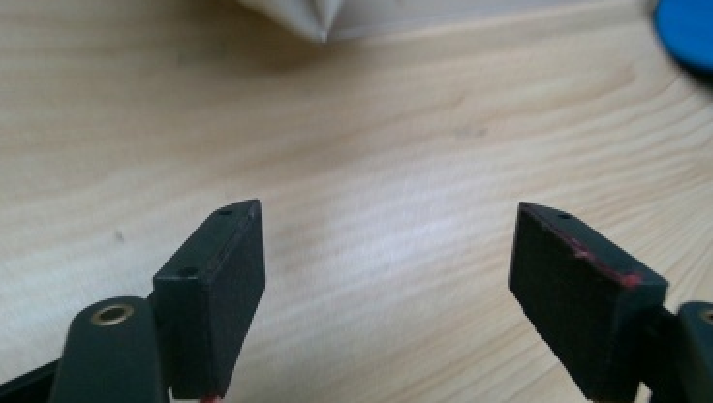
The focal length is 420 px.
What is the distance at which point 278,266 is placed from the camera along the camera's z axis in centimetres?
14.1

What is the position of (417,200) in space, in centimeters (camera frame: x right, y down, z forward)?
(2.4, 0.0, 16.9)

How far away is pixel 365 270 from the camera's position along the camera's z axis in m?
0.147

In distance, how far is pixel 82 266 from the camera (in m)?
0.126

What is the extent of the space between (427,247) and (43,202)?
0.132 m

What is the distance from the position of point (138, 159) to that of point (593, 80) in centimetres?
24.4

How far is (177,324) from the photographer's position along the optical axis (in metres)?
0.066

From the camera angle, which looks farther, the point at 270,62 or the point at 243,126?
the point at 270,62

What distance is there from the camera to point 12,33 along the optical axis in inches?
6.66

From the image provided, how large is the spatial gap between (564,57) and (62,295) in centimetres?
27.4

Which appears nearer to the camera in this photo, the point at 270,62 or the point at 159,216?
the point at 159,216

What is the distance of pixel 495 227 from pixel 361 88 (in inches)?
3.45

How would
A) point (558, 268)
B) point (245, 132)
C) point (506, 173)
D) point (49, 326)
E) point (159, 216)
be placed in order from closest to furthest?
1. point (558, 268)
2. point (49, 326)
3. point (159, 216)
4. point (245, 132)
5. point (506, 173)

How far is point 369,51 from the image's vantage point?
214 millimetres

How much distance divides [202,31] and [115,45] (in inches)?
1.48

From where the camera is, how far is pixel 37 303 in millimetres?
118

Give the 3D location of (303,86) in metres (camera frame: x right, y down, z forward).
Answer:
(-0.024, -0.052, 0.190)

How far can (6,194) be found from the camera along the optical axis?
13.3 centimetres

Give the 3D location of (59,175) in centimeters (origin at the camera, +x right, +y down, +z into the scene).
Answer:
(-10.1, -0.9, 14.1)

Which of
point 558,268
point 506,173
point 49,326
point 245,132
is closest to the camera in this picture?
point 558,268

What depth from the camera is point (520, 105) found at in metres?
0.218

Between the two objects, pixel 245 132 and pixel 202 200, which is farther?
pixel 245 132

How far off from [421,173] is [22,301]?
5.62 inches
